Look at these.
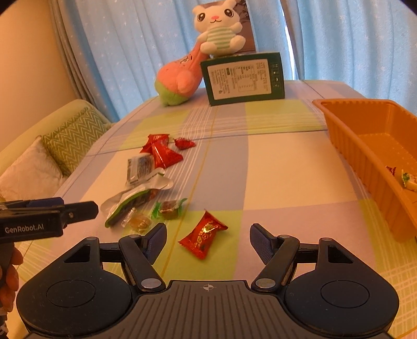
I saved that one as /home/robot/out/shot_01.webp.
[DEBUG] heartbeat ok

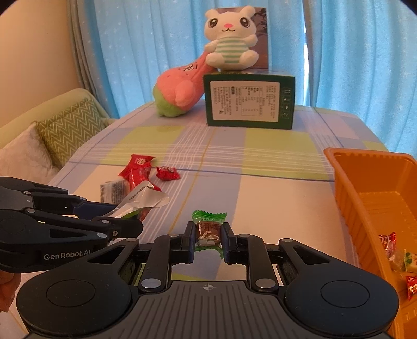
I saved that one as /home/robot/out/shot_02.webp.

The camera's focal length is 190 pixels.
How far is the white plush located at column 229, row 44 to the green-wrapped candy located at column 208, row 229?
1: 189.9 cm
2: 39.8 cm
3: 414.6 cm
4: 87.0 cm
2: 39.8 cm
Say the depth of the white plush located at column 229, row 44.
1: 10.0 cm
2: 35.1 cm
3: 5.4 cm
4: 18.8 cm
2: 35.1 cm
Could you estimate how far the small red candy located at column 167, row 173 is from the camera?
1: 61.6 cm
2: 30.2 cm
2: 30.2 cm
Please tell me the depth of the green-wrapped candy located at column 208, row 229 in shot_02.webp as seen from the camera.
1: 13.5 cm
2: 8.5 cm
1: 13.5 cm
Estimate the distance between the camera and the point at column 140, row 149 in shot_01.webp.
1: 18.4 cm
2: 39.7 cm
2: 39.7 cm
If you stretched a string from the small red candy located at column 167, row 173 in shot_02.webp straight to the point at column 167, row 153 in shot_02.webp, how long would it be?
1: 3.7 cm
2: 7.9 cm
2: 7.9 cm
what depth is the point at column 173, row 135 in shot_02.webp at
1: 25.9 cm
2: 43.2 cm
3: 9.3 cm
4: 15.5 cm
2: 43.2 cm
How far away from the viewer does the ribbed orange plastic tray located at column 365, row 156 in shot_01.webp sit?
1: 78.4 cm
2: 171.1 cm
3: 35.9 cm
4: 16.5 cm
4: 16.5 cm
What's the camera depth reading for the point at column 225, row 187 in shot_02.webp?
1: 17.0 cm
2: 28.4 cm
2: 28.4 cm
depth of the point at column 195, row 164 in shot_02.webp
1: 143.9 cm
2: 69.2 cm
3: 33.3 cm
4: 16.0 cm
3: 33.3 cm
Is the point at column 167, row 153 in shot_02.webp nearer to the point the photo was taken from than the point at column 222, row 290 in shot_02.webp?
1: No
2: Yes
1: No
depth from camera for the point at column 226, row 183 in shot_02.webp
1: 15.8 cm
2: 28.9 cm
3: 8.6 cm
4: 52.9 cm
2: 28.9 cm
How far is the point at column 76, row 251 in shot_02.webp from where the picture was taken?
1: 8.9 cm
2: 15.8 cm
1: 8.9 cm
